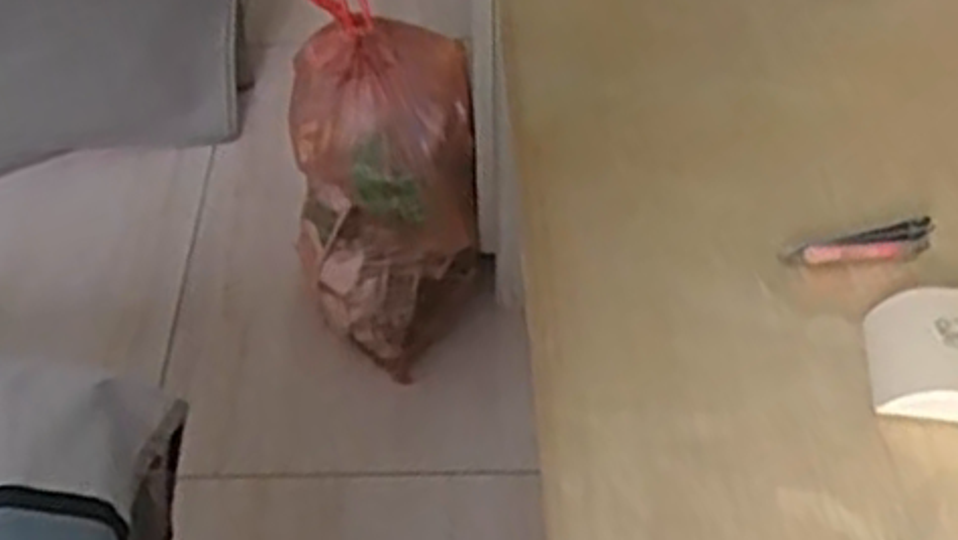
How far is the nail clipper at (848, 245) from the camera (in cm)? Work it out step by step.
Edges: (780, 258), (933, 223)
Actual size ≈ 5.9 cm
Size in the image = sqrt((933 - 780)^2 + (258 - 223)^2) = 157 px
Focal length ≈ 1230 px
Distance from the camera = focal length * actual size / size in the image = 1230 * 5.9 / 157 = 46.2 cm
